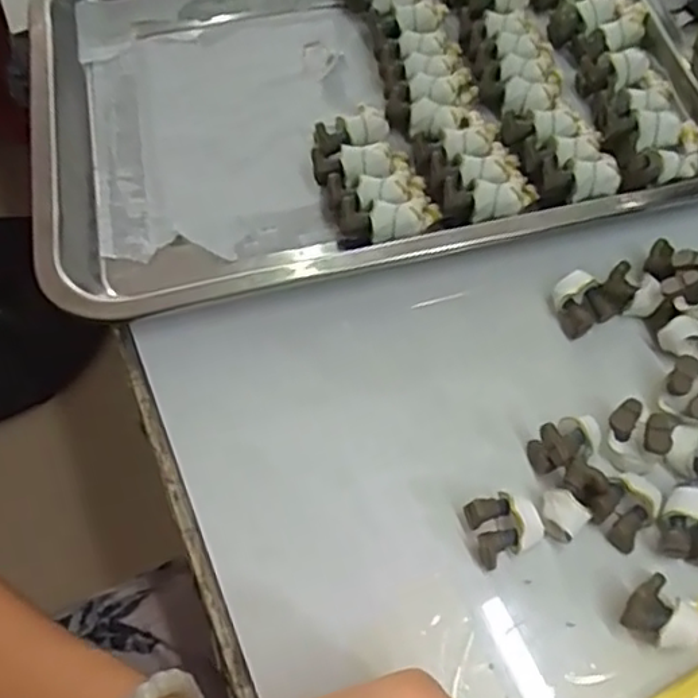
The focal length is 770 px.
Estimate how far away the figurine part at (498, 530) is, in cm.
30.2
